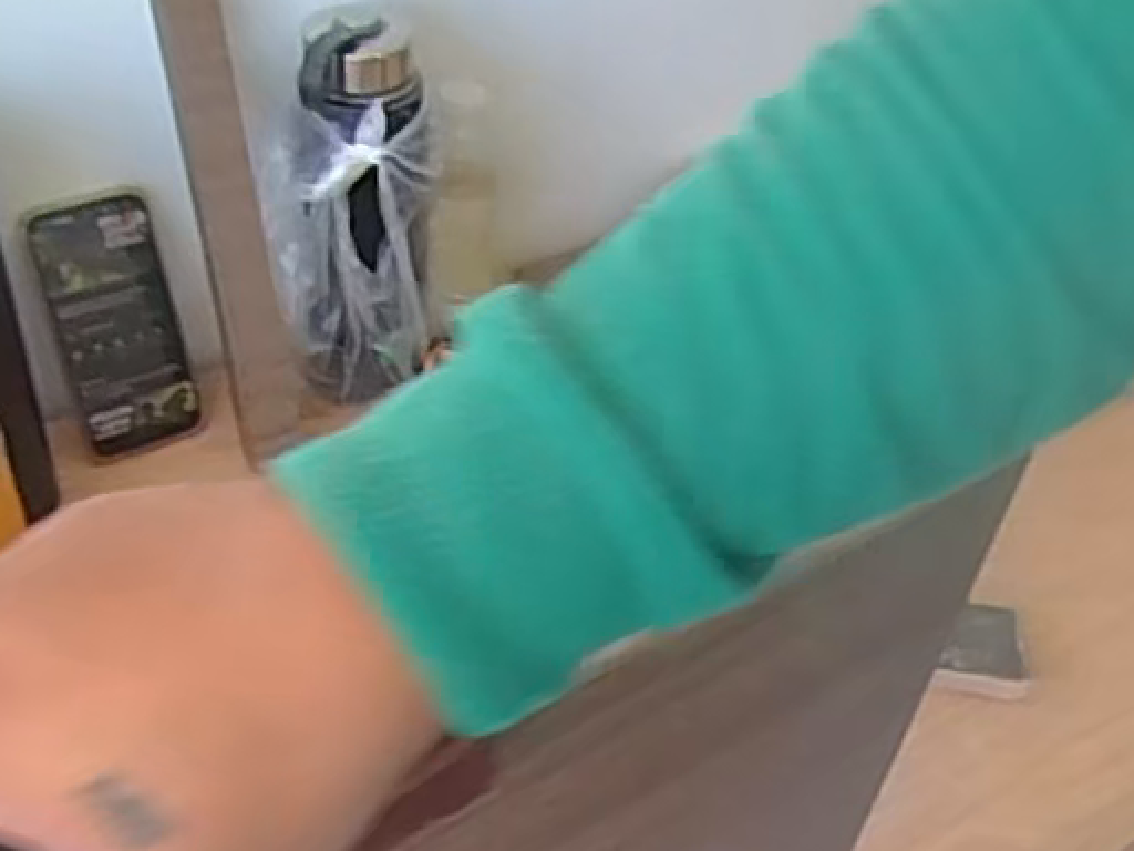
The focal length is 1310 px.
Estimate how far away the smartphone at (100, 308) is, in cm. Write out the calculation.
Opposite edges: (79, 201), (145, 448)
Physical size parallel to the image plane ≈ 17.0 cm
Size in pixels = √((145 − 79)² + (448 − 201)²) = 256 px
Depth = focal length × physical size / size in pixels = 1310 × 17.0 / 256 = 87.0 cm
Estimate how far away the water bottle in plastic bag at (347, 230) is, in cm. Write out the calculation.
Opposite edges: (345, 8), (350, 404)
Physical size parallel to the image plane ≈ 26.0 cm
Size in pixels = √((350 − 345)² + (404 − 8)²) = 396 px
Depth = focal length × physical size / size in pixels = 1310 × 26.0 / 396 = 86.0 cm
